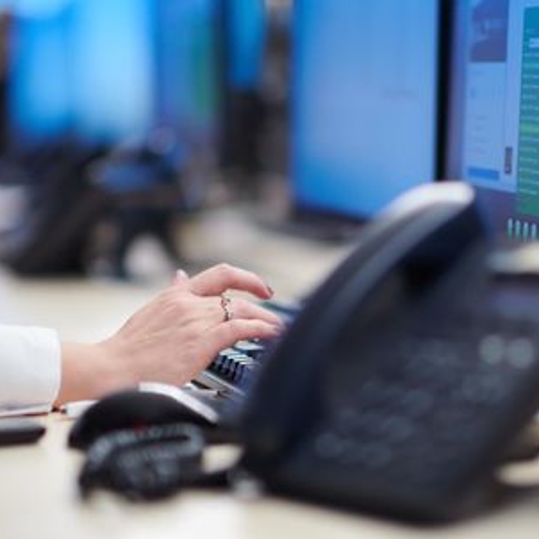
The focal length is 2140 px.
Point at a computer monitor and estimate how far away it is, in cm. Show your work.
Location: (41, 79)
Edge pixels: (38, 147), (47, 11)
Apparent size = √((47 - 38)² + (147 - 11)²) = 136 px
Real size ≈ 28.5 cm
Distance from the camera = focal length × real size / apparent size = 2140 × 28.5 / 136 = 448.5 cm
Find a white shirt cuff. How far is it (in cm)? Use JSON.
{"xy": [11, 370], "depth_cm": 155.2}
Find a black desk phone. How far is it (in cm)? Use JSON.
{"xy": [429, 370], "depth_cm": 124.5}
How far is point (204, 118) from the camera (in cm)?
333.8
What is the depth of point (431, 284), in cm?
127.8
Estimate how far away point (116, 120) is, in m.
4.096
